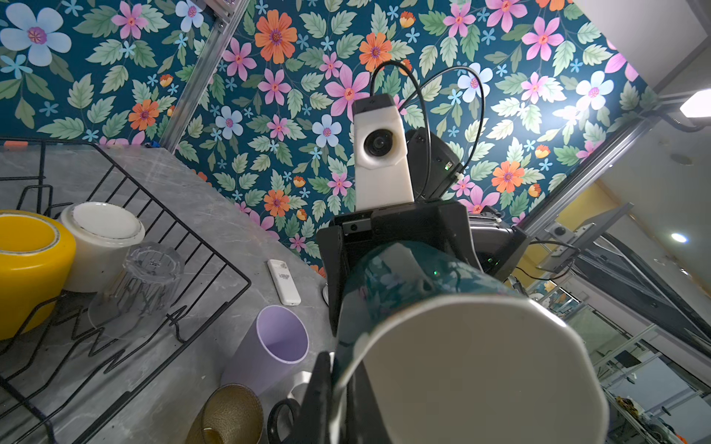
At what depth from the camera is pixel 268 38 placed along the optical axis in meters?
0.687

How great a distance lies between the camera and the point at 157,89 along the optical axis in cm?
64.0

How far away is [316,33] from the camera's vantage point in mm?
673

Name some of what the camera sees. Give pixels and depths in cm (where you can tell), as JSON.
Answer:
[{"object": "upturned white mug", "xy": [102, 242], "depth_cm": 29.7}, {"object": "upturned clear glass", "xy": [142, 284]}]

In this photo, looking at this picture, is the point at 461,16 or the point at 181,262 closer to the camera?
the point at 181,262

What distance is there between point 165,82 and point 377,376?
2.709 feet

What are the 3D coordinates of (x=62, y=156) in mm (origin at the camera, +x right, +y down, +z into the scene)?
(-542, -125, 481)

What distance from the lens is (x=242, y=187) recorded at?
2.680ft

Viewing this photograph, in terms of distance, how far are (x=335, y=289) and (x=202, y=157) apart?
2.679 ft

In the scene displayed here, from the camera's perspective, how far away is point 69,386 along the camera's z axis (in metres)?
0.271

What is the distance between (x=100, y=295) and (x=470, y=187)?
843 millimetres

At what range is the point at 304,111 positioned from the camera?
2.403ft

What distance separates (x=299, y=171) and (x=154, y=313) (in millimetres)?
538

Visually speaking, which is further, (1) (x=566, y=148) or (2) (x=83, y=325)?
(1) (x=566, y=148)

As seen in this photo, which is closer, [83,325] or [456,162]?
[456,162]

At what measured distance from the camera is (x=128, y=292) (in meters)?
0.303

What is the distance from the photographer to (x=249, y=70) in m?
0.715

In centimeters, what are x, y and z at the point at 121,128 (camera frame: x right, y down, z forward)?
(-55.2, -22.8, 62.4)
